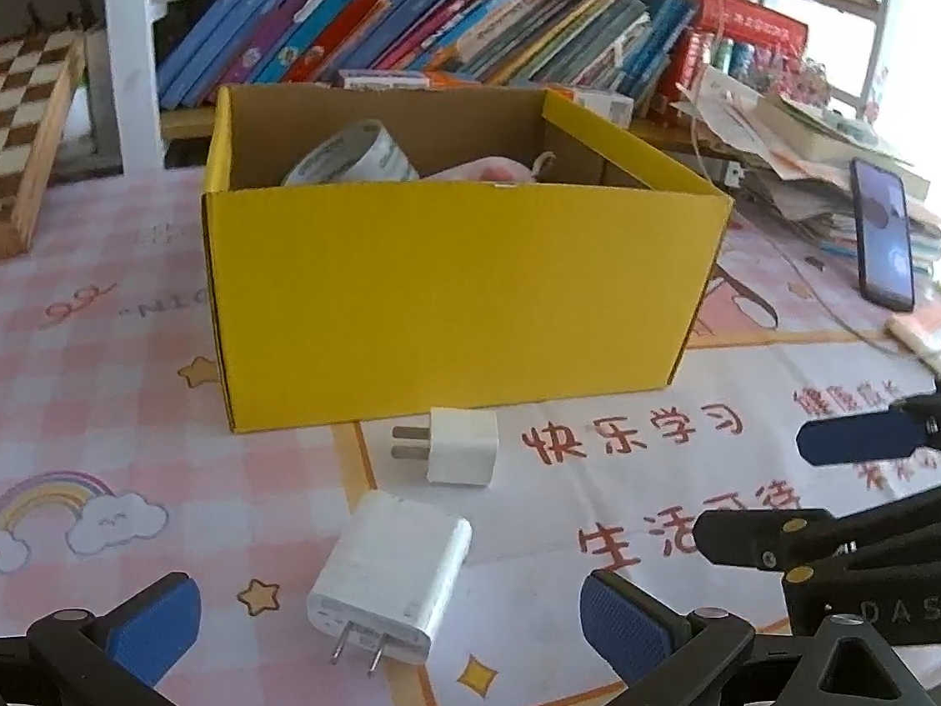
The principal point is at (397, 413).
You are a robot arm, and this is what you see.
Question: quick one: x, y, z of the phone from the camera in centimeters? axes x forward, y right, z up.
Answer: [46.8, 50.3, 18.6]

